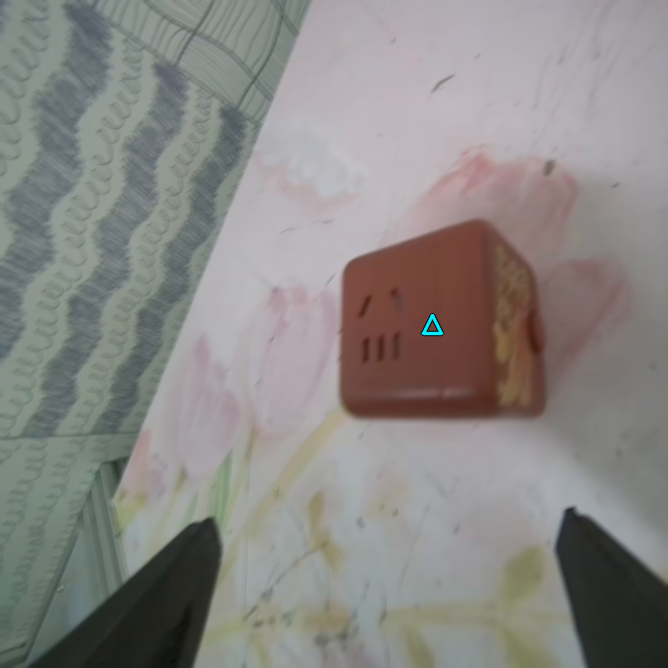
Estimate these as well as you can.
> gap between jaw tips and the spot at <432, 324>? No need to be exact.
6cm.
